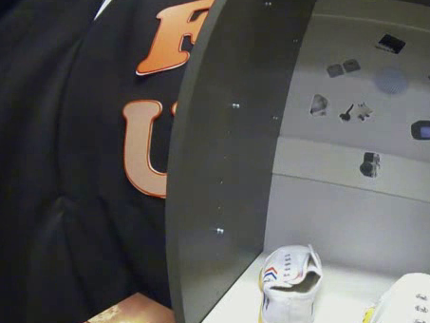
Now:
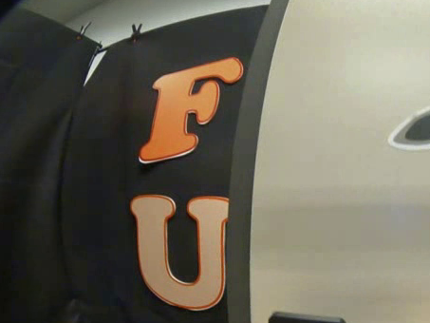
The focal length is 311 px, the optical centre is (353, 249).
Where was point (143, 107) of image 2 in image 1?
[145, 33]
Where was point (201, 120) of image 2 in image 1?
[193, 40]
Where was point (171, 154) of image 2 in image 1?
[164, 67]
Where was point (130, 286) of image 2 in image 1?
[113, 182]
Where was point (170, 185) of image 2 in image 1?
[159, 92]
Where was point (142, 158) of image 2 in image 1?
[139, 71]
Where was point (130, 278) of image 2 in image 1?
[114, 173]
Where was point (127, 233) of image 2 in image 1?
[117, 133]
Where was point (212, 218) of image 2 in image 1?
hidden
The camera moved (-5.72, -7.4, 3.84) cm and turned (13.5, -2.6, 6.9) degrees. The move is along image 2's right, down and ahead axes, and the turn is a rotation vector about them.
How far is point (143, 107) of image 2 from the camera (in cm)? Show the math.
In image 1: (145, 33)
Lens distortion: too large to triangulate
Depth ~ 58.9 cm
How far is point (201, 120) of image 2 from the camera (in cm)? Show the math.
In image 1: (193, 40)
Lens distortion: too large to triangulate
Depth ~ 59.1 cm
